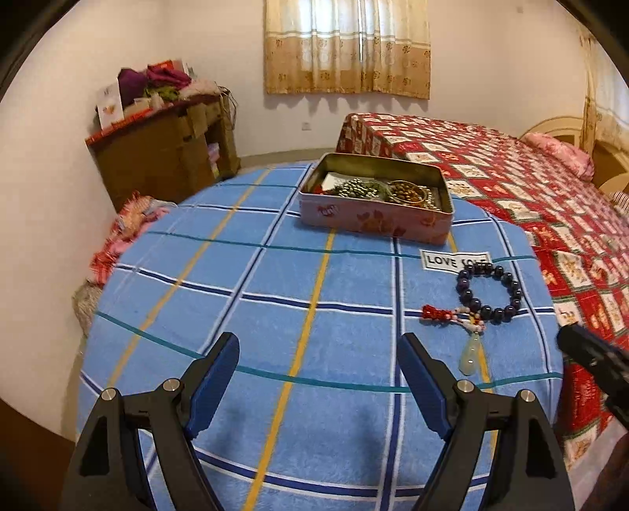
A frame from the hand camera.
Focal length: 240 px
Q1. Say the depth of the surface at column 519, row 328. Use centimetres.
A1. Approximately 17.3 centimetres.

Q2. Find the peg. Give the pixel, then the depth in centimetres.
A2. This image doesn't seem to have a peg in it.

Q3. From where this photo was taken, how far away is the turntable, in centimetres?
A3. I can't find the turntable in this picture.

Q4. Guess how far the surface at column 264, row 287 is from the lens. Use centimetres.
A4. Depth: 24.2 centimetres.

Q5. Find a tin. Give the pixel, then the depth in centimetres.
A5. column 376, row 220, 28.5 centimetres

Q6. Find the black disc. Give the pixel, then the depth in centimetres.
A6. I can't find the black disc in this picture.

